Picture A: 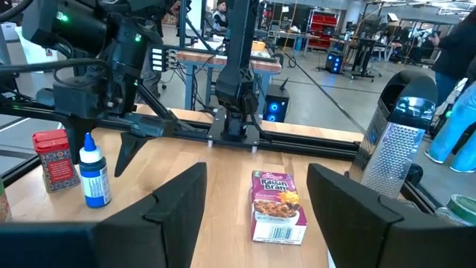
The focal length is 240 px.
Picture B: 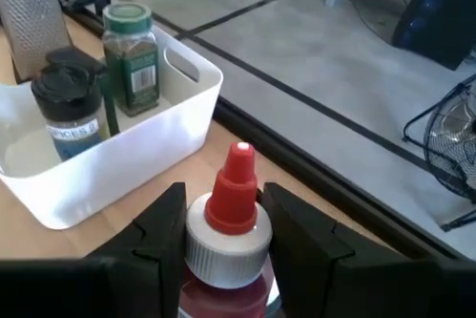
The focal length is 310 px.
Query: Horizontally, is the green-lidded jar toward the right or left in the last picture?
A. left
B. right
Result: A.
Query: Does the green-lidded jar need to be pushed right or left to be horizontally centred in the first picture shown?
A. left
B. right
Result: A.
